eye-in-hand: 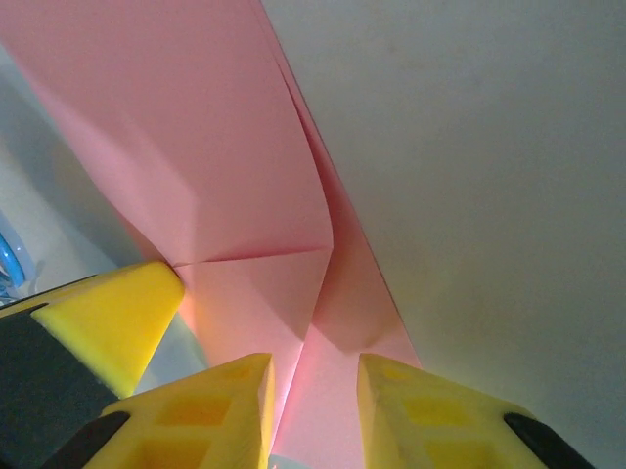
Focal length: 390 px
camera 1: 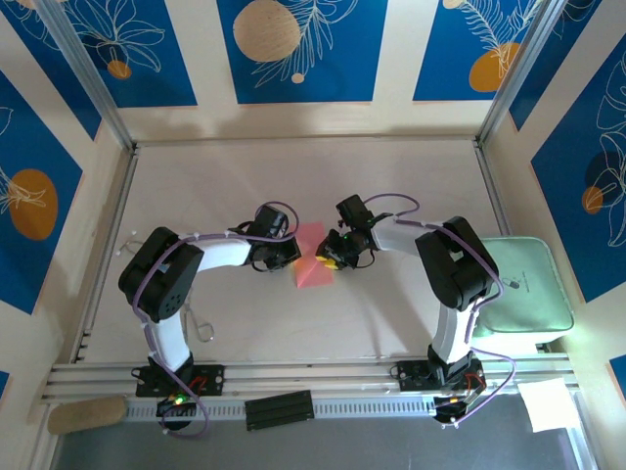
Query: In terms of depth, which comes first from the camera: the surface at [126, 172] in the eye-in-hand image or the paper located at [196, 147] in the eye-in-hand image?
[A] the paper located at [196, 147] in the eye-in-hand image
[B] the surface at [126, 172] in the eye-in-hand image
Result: A
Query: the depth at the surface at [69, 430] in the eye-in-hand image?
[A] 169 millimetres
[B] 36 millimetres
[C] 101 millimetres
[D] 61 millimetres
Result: C
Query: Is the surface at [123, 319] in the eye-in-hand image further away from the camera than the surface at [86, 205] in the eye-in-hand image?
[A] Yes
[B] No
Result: B
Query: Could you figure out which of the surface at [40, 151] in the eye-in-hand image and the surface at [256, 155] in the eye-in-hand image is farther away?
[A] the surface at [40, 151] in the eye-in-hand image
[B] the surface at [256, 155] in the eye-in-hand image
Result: A
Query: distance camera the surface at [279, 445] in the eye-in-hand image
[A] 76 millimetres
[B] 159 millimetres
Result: B
